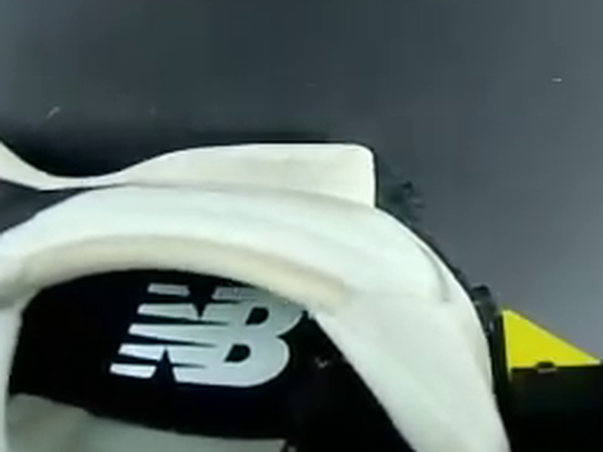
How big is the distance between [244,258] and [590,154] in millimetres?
165

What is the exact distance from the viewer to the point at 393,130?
17.9 centimetres

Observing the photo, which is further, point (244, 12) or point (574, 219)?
point (574, 219)

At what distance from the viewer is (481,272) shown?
19.4 cm

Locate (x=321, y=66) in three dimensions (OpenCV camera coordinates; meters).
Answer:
(0.006, -0.058, 0.172)

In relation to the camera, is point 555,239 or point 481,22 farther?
point 555,239

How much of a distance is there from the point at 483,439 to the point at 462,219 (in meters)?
0.128

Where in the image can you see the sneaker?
(179, 226)

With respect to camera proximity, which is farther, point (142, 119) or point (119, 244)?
point (142, 119)

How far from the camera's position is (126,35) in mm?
169

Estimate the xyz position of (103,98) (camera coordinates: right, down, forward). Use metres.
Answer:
(-0.080, -0.044, 0.175)

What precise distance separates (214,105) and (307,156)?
1.65 inches

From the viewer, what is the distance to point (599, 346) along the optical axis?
0.678 feet

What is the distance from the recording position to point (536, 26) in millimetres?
168

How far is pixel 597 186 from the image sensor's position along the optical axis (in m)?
0.185

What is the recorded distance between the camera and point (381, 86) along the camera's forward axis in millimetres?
174

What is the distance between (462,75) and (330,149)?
2.33 inches

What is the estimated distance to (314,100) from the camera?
0.176m
